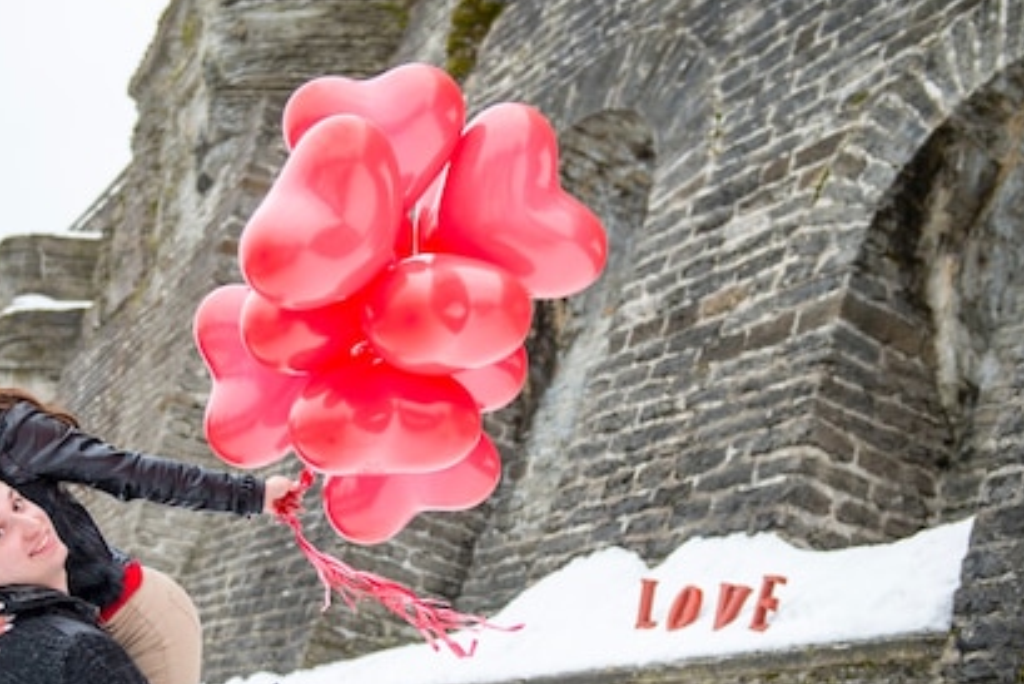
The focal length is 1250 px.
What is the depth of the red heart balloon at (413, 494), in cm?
269.3
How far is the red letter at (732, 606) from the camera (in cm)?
438.5
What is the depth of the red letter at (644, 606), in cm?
476.2
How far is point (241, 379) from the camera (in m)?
2.594
